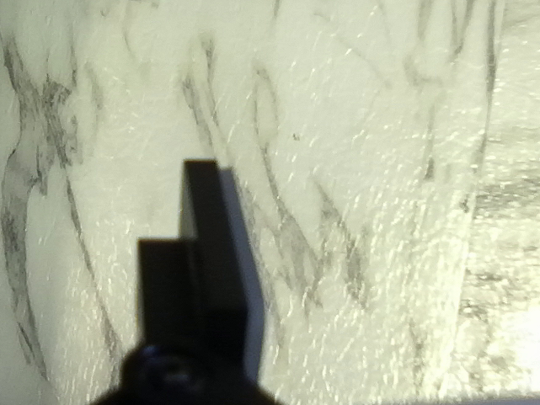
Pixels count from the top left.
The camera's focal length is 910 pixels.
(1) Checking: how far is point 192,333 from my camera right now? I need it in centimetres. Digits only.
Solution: 11.0
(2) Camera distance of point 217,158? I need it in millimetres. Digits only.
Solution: 561
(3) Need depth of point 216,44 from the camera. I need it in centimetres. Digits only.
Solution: 55.3
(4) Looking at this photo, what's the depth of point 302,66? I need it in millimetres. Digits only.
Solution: 559
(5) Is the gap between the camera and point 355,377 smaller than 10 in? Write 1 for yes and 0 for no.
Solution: 0
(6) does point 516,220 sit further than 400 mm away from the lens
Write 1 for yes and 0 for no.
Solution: 1
